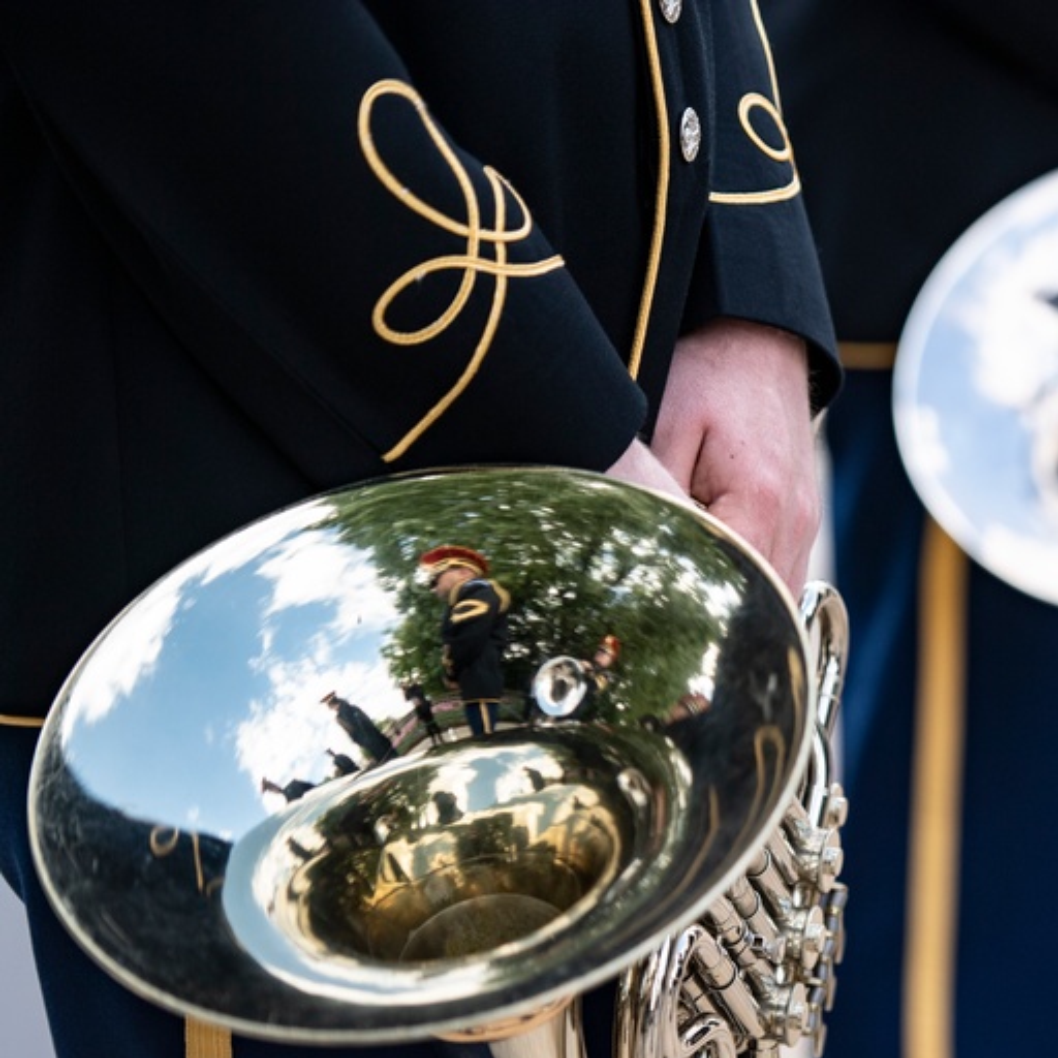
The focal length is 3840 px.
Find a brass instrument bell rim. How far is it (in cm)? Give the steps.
Position in the image: (569, 949)
Endpoints: (67, 930), (811, 664)
Apparent size = sqrt((811 - 67)^2 + (930 - 664)^2) = 790 px
True size ≈ 29.3 cm
Depth = focal length * true size / apparent size = 3840 * 29.3 / 790 = 142.4 cm
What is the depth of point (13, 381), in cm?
150.5
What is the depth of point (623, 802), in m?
1.523
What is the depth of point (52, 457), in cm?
151.2
